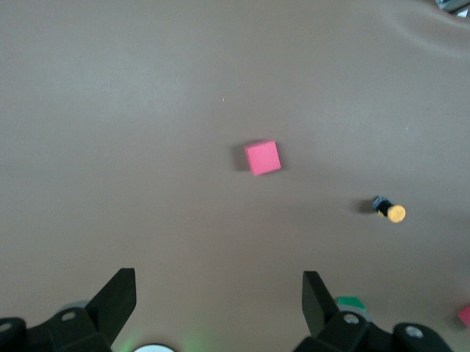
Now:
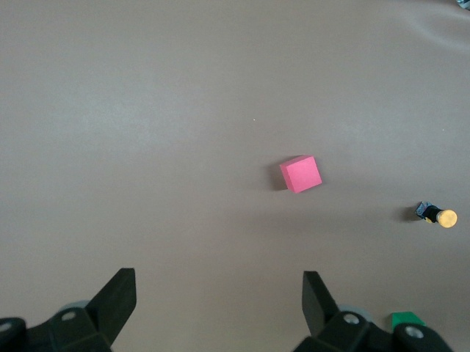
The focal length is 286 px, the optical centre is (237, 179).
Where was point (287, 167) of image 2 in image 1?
[249, 150]
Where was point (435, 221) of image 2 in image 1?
[385, 215]
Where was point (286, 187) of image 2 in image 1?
[248, 169]
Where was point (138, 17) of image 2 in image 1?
out of view
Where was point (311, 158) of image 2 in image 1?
[273, 142]
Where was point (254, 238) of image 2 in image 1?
[214, 215]
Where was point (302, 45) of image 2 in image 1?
[278, 30]
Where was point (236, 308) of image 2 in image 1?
[191, 278]
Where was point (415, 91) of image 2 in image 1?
[384, 87]
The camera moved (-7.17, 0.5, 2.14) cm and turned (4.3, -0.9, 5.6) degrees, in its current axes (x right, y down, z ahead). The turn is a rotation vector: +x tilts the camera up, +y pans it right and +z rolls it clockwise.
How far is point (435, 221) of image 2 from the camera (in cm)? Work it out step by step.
Same point in image 1: (385, 215)
Lens distortion: small
Corrected for the turn = (385, 215) rotated by (-4.3, 0.9, -5.6) degrees = (396, 222)
Parallax in x = 396 - 435 = -39 px
Pixels from centre = 396 - 237 = 159 px
Depth = (focal length · move right - pixels from centre · move ahead) / parallax = (286 · (-7.17) - 159 · 2.14) / (-39) = (-2050.62 - 340.26) / (-39) = -2390.88 / (-39) = 61.3 cm
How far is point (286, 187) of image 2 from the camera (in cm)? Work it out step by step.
Same point in image 1: (248, 169)
Lens distortion: small
Corrected for the turn = (248, 169) rotated by (-4.3, 0.9, -5.6) degrees = (253, 189)
Parallax in x = 253 - 286 = -33 px
Pixels from centre = 253 - 237 = 16 px
Depth = (focal length · move right - pixels from centre · move ahead) / parallax = (286 · (-7.17) - 16 · 2.14) / (-33) = (-2050.62 - 34.24) / (-33) = -2084.86 / (-33) = 63.2 cm
